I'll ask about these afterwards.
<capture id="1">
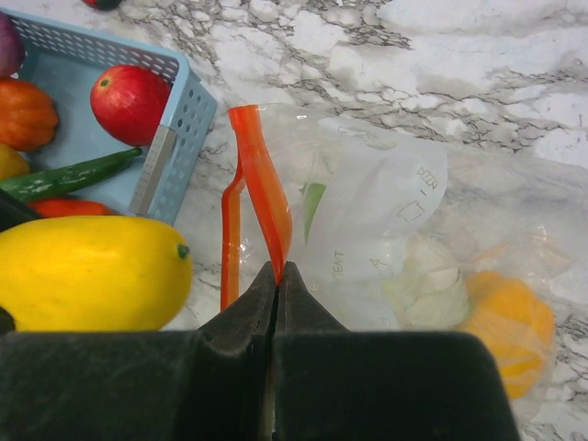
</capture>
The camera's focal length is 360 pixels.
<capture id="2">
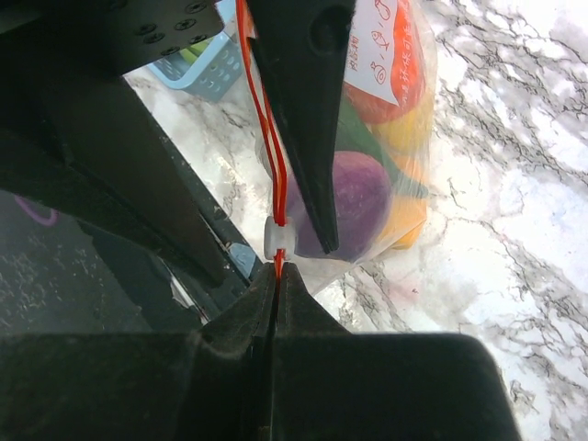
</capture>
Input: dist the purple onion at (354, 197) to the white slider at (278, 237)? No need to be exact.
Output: About 0.07 m apart.
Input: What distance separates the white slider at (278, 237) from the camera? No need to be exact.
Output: Estimated at 0.12 m.
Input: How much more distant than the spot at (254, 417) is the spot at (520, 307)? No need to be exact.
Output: That's about 0.26 m.
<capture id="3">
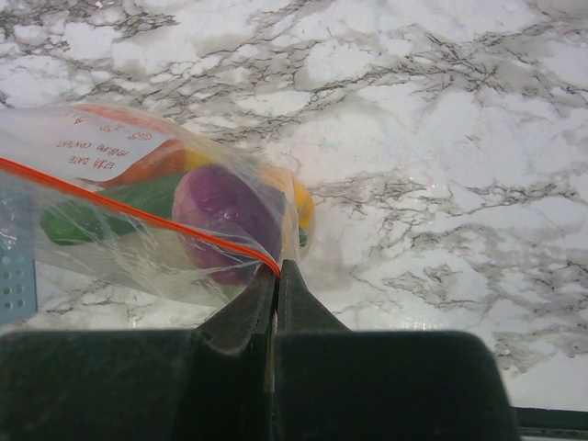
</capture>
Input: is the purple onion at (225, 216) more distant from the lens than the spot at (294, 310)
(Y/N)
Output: Y.
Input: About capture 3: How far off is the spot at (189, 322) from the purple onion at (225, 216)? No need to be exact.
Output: It's about 0.22 m.
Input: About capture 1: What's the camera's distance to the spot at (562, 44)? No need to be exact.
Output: Approximately 0.31 m.
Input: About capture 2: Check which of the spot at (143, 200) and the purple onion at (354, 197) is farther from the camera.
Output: The purple onion at (354, 197).
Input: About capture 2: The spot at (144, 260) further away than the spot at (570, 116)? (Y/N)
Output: Y.
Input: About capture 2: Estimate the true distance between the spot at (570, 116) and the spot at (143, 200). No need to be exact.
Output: Around 0.37 m, point to point.
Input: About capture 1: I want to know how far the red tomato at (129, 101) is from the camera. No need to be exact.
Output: Somewhere near 0.33 m.
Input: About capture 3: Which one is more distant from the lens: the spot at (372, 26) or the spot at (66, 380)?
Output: The more distant is the spot at (372, 26).
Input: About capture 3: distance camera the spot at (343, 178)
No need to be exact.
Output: Depth: 0.36 m.
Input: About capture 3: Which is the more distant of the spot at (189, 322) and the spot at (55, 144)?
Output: The spot at (189, 322) lies farther out.
